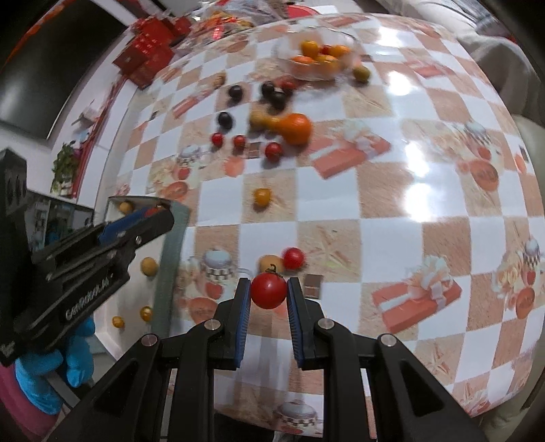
| the red tomato @ (x=294, y=258) est. width | 2 cm |
| lens-to-red tomato @ (x=294, y=258) distance | 20 cm |
